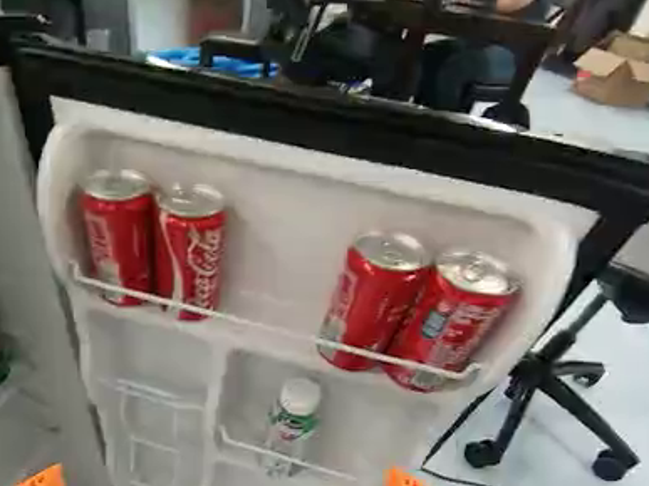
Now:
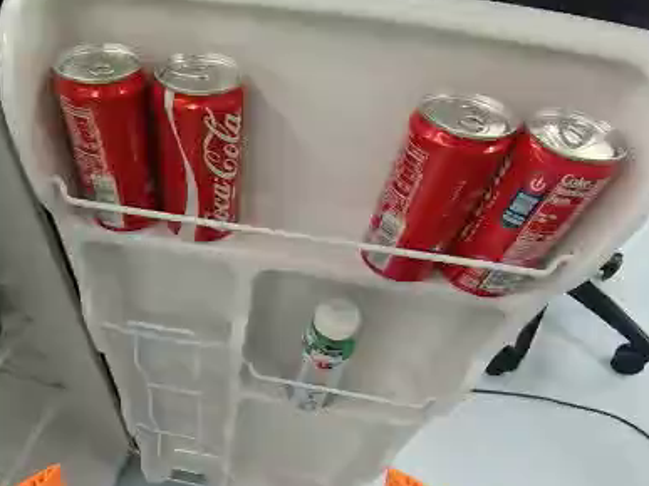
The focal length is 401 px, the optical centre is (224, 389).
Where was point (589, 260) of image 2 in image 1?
[495, 369]
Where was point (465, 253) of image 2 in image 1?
[396, 354]
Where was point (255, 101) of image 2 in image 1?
[234, 222]
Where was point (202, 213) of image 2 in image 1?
[185, 300]
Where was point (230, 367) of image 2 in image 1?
[205, 430]
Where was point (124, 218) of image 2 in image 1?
[123, 296]
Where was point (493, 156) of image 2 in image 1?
[412, 283]
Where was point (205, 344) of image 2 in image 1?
[183, 406]
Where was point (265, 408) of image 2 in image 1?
[237, 471]
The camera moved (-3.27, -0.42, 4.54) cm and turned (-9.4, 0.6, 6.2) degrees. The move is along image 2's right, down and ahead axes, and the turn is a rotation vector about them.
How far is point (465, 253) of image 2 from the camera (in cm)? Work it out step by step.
Same point in image 1: (396, 354)
Lens distortion: small
Without the rotation = (396, 354) rotated by (9.4, -0.6, -6.2) degrees = (388, 268)
Disparity in x = 388 − 465 = -77 px
Pixels from centre = 388 − 224 = 164 px
Depth = (focal length × move right − pixels from centre × move ahead) ÷ disparity = (401 × (-3.27) − 164 × 4.54) ÷ (-77) = (-1311.27 − 744.56) ÷ (-77) = -2055.83 ÷ (-77) = 26.7 cm
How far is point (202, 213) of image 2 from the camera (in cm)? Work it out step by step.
Same point in image 1: (185, 300)
Lens distortion: small
Without the rotation = (185, 300) rotated by (9.4, -0.6, -6.2) degrees = (165, 233)
Disparity in x = 165 − 202 = -37 px
Pixels from centre = 165 − 224 = -59 px
Depth = (focal length × move right − pixels from centre × move ahead) ÷ disparity = (401 × (-3.27) − (-59) × 4.54) ÷ (-37) = (-1311.27 − (-267.86)) ÷ (-37) = -1043.41 ÷ (-37) = 28.2 cm
